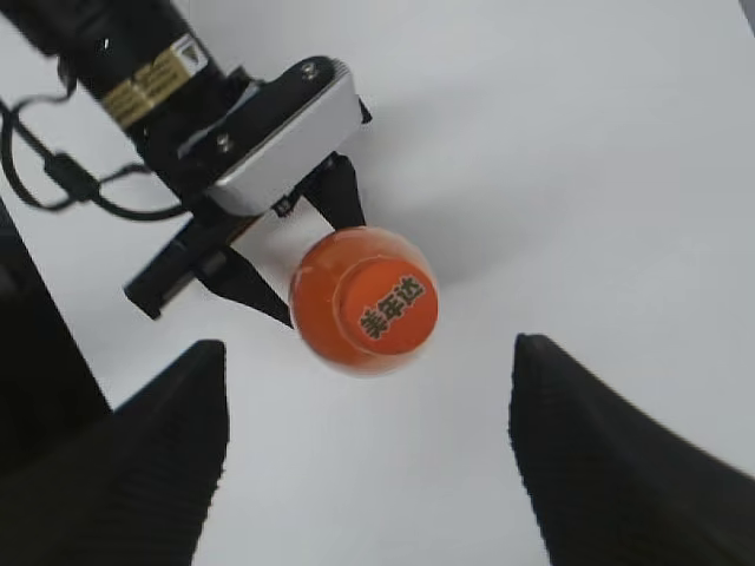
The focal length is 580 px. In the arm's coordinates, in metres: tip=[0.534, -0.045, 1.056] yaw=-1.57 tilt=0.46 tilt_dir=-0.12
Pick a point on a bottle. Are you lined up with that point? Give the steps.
Bottle: at (362, 285)
Spot straight below the gripper: (361, 353)
Error right in the picture ~ 0.000 m
Error up in the picture ~ 0.020 m
Picture right, in the arm's axes = (cos(yaw), sin(yaw)) = (cos(-1.57), sin(-1.57)) = (0.001, -1.000)
Picture up, in the arm's axes = (-sin(yaw), cos(yaw)) = (1.000, 0.001)
Move = error right * picture right + error up * picture up = 0.000 * (0.001, -1.000) + 0.020 * (1.000, 0.001) = (0.020, 0.000) m
New position = tip + move = (0.534, -0.045) + (0.020, 0.000) = (0.554, -0.045) m
Length of the move = sqrt(0.020**2 + 0.000**2) = 0.02000 m
Lined up (within 0.02 m)? 0.02000 >= 0.02, so no
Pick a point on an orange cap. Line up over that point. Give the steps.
Orange cap: at (386, 311)
Spot straight below the gripper: (361, 353)
Error right in the picture ~ 0.007 m
Error up in the picture ~ 0.012 m
Picture right, in the arm's axes = (cos(yaw), sin(yaw)) = (cos(-1.57), sin(-1.57)) = (0.001, -1.000)
Picture up, in the arm's axes = (-sin(yaw), cos(yaw)) = (1.000, 0.001)
Move = error right * picture right + error up * picture up = 0.007 * (0.001, -1.000) + 0.012 * (1.000, 0.001) = (0.012, -0.007) m
New position = tip + move = (0.534, -0.045) + (0.012, -0.007) = (0.546, -0.052) m
Length of the move = sqrt(0.012**2 + (-0.007)**2) = 0.014 m
Already lined up (within 0.02 m)? 0.014 < 0.02, so yes
